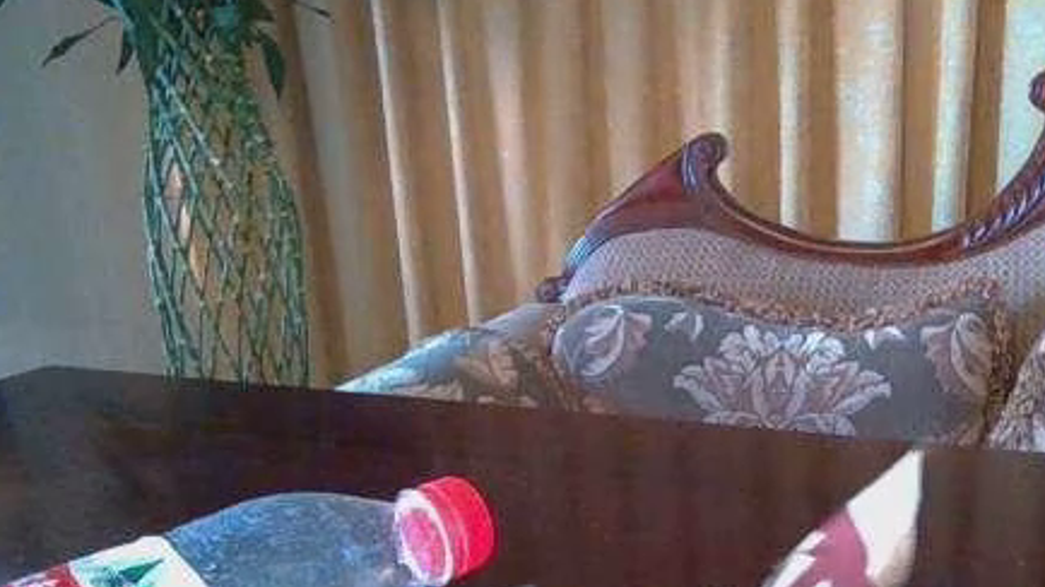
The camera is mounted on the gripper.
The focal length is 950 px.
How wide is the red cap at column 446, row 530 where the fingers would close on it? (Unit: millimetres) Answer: The span of the red cap at column 446, row 530 from edge to edge is 30 mm.
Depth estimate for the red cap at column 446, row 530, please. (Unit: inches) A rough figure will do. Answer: The camera is separated from the red cap at column 446, row 530 by 12 in.
